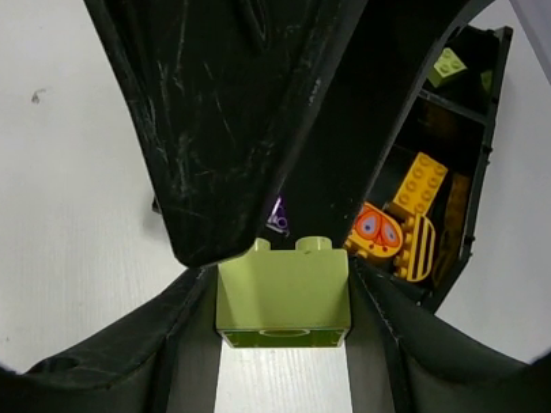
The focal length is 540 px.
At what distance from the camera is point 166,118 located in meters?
0.09

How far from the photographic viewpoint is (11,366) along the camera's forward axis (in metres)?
0.38

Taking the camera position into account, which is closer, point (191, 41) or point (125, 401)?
point (125, 401)

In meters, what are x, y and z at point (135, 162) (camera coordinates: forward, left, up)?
(0.471, 0.123, 0.039)

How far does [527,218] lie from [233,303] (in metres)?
0.48

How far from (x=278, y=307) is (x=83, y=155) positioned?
1.254ft

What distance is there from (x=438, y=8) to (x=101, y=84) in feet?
1.35

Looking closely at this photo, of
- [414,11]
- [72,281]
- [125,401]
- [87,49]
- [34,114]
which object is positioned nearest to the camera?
[125,401]

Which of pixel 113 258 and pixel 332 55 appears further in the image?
pixel 113 258

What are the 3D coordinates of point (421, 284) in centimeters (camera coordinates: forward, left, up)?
(43.6, -11.8, -6.3)

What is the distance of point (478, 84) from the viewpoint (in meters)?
0.54

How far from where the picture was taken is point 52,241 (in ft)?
1.40

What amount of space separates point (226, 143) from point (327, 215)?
7.5cm

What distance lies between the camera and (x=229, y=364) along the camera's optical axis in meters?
0.41

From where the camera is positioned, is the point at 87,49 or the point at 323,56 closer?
the point at 323,56

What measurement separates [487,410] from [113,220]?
0.43 metres

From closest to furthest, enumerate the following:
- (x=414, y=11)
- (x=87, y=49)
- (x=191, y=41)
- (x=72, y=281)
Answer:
1. (x=191, y=41)
2. (x=414, y=11)
3. (x=72, y=281)
4. (x=87, y=49)

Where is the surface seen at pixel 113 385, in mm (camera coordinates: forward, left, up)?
(61, 18, -20)

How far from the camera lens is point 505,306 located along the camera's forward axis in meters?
0.48

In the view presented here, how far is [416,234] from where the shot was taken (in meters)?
0.45

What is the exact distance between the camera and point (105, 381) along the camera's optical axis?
0.214 ft

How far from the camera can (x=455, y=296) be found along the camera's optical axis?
1.558ft
